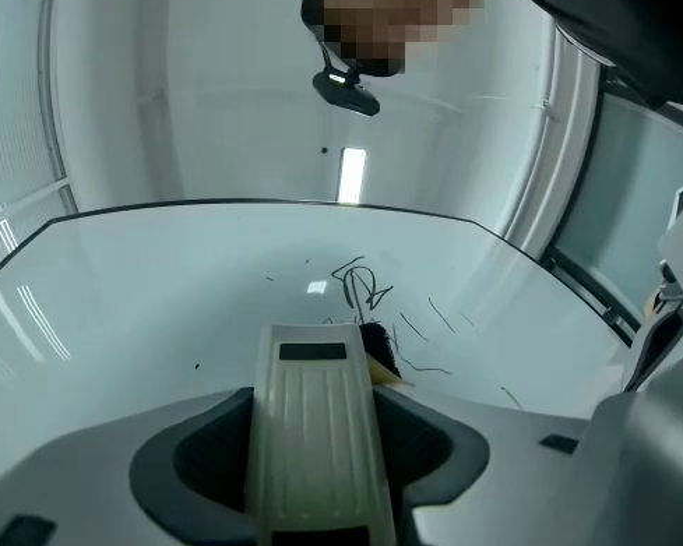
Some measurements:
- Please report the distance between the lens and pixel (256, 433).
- 67 mm
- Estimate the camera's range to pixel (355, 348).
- 96 mm
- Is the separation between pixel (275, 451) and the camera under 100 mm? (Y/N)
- Y
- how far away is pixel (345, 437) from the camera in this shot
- 72 mm
